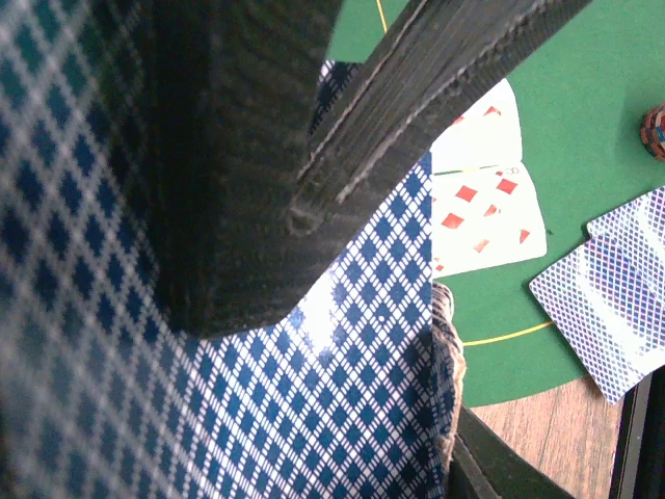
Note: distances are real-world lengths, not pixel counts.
pixel (x=636, y=377) to pixel (x=478, y=191) straight line = 5.7 inches.
pixel (x=636, y=377) distance from lens = 9.4 inches.
pixel (x=563, y=64) depth value = 10.5 inches.
proximity winner pixel (x=538, y=67) vs pixel (x=384, y=339) = Pixel (x=384, y=339).
depth of pixel (x=478, y=191) = 9.7 inches.
pixel (x=488, y=210) / pixel (x=460, y=210) distance = 0.7 inches.
pixel (x=488, y=210) distance from viewpoint = 9.6 inches.
